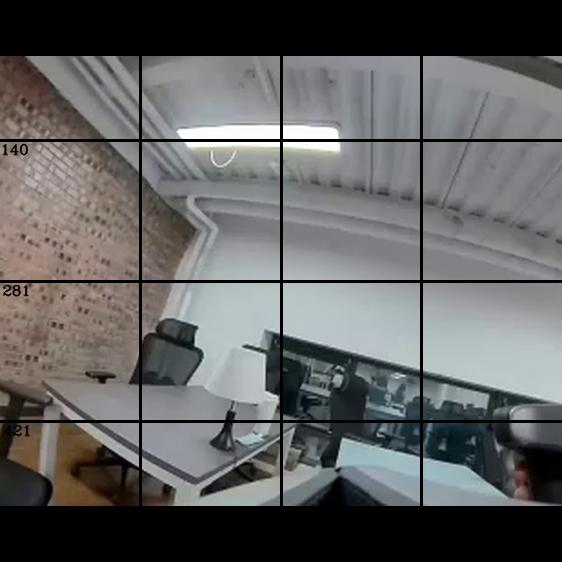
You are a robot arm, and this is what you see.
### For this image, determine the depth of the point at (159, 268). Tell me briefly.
About 10.2 feet from the camera.

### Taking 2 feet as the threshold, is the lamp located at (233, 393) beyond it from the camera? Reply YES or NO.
YES

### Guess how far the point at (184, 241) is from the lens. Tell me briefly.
Roughly 11.2 feet from the viewpoint.

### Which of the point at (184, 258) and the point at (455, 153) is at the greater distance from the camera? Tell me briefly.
Farther: the point at (184, 258)

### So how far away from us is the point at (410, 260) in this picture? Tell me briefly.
Estimated at 8.6 feet.

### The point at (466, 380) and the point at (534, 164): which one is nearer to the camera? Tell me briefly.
the point at (534, 164)

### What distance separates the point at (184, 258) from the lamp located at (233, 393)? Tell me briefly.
About 9.4 feet, straight-line.

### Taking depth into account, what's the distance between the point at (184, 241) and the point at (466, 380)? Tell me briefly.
About 11.5 feet, straight-line.

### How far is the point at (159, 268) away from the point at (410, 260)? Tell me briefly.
My estimate is 9.0 feet.

